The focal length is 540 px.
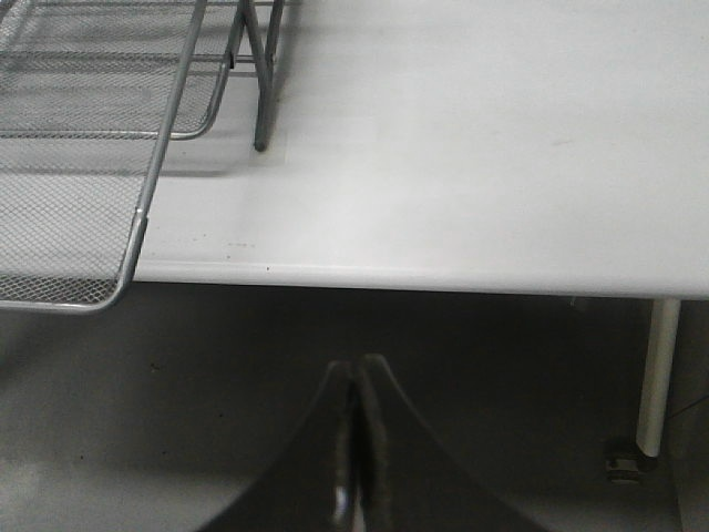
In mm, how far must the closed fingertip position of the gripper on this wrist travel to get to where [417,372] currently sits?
867

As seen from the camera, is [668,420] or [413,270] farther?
[668,420]

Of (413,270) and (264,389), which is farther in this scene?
(264,389)

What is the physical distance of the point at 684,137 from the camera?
17.10 inches

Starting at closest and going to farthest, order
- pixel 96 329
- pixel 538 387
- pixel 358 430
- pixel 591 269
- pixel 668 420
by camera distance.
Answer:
pixel 358 430 < pixel 591 269 < pixel 668 420 < pixel 538 387 < pixel 96 329

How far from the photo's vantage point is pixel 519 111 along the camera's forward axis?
1.506ft

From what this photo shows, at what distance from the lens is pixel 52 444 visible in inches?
39.67

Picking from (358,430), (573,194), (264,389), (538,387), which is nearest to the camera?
(358,430)

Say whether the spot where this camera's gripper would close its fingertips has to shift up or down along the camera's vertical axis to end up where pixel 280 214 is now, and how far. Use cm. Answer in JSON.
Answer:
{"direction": "up", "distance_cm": 6.2}

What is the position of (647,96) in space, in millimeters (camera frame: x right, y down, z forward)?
(246, -130, 458)

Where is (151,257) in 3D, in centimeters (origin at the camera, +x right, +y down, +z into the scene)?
(-15.1, 0.3, 41.3)

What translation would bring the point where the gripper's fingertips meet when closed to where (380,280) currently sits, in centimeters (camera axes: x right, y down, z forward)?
(1.8, -1.2, 27.7)

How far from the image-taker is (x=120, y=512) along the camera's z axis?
943 millimetres

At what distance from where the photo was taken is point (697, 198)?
406 millimetres

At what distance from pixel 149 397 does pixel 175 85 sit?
2.665 ft

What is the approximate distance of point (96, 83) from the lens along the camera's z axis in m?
0.505

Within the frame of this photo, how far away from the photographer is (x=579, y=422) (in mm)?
905

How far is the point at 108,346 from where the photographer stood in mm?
1078

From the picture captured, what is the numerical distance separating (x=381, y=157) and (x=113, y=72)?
0.269 meters

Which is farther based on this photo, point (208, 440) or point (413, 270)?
point (208, 440)

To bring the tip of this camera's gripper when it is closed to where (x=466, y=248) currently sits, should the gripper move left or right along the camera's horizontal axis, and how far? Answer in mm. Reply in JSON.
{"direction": "right", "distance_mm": 82}

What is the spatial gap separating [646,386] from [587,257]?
15.55 inches

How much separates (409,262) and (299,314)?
24.23 inches

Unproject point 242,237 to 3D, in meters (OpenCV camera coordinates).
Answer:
(-0.083, -0.012, 0.415)

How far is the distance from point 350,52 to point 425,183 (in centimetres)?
16.4

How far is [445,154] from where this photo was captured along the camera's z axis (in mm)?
442

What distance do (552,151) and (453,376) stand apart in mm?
595
